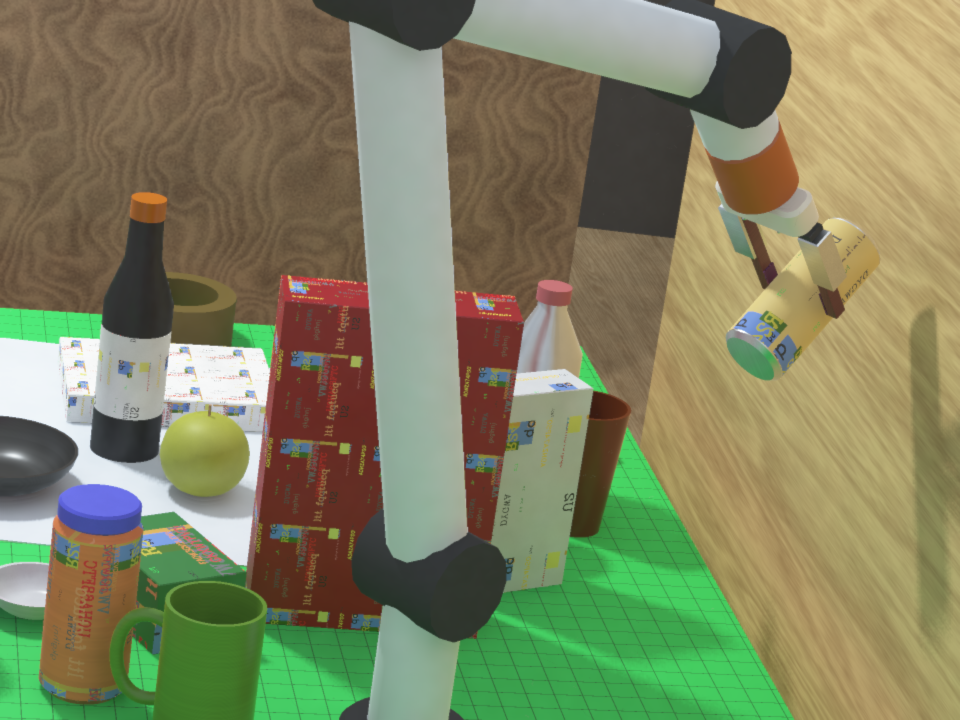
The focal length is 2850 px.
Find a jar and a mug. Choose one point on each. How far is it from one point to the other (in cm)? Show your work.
Jar: at (89, 590), depth ≈ 201.3 cm
Mug: at (200, 652), depth ≈ 196.1 cm
Offset in the image plane ≈ 9.2 cm
Depth offset = 201.3 − 196.1 = 5.2 cm
Straight-line distance = √(offset in the image plane² + depth offset²) = √(9.2² + 5.2²) = 10.6 cm
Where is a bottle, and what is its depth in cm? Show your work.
Position in the image: (134, 342)
Opposite edges: (123, 461), (149, 193)
Apparent size = √((149 − 123)² + (461 − 193)²) = 269 px
Actual size ≈ 23.6 cm
Depth = focal length × actual size / apparent size = 2850 × 23.6 / 269 = 250.0 cm
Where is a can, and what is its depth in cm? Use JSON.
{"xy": [797, 306], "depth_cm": 215.1}
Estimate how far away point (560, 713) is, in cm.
213.9
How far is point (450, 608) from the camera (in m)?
1.941
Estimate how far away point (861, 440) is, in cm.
231.6
